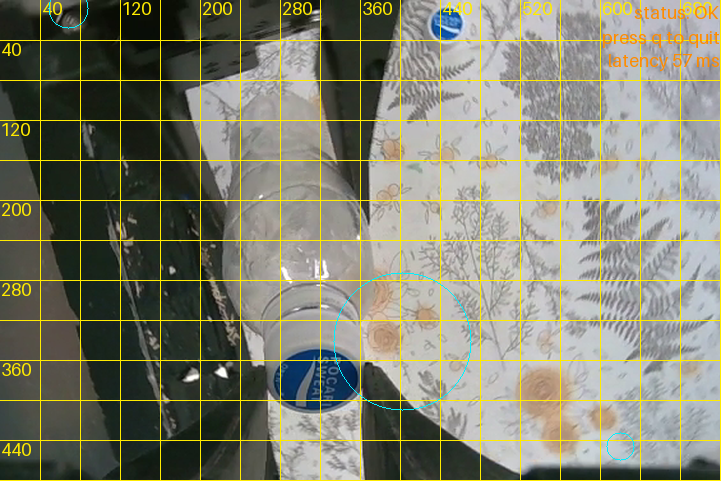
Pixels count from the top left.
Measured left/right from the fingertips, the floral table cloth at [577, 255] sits 21.0 centimeters right.
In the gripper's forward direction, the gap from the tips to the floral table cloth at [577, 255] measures 21.8 centimeters.
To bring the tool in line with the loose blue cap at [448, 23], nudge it right.
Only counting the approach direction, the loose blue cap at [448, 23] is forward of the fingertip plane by 33.4 centimeters.
